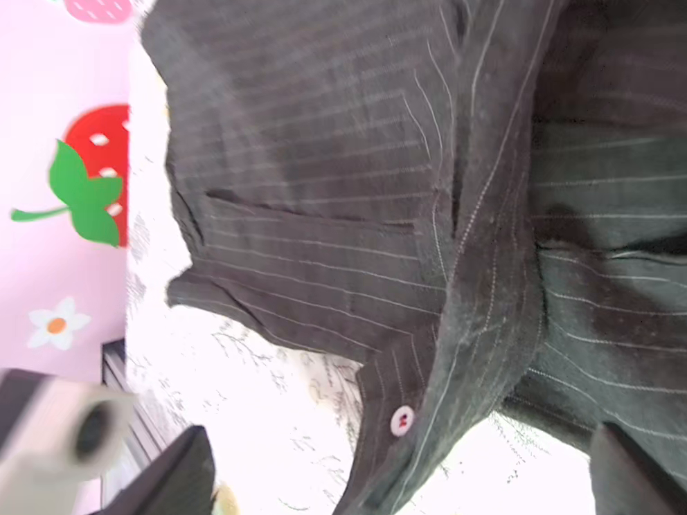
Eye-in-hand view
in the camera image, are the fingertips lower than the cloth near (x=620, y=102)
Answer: Yes.
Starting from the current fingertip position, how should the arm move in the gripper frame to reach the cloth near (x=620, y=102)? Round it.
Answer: 7 cm to the right, then 4 cm up, then 9 cm forward.
